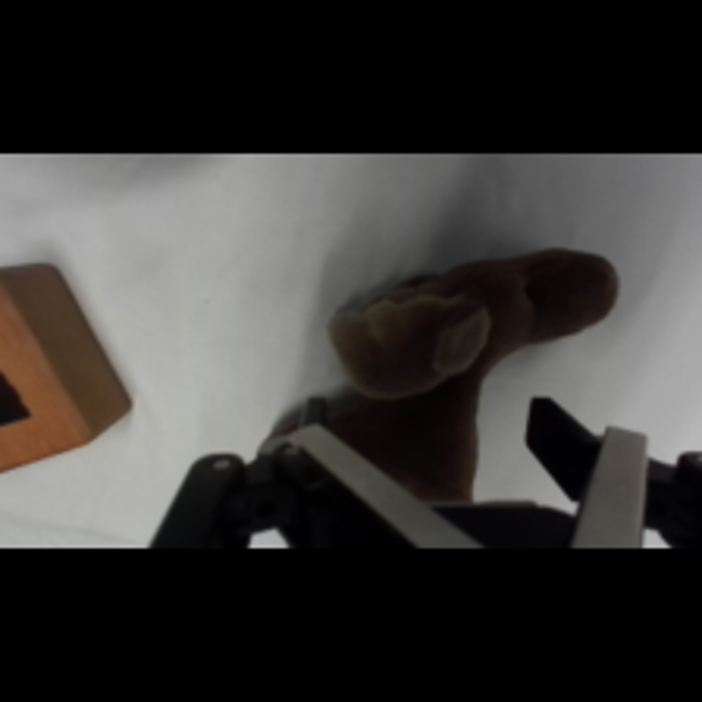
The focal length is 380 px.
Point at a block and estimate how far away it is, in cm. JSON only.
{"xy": [48, 368], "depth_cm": 17.0}
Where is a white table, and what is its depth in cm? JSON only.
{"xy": [205, 252], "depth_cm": 18.4}
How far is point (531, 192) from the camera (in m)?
0.17
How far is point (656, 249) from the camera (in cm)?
17.9
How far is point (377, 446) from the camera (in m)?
0.15
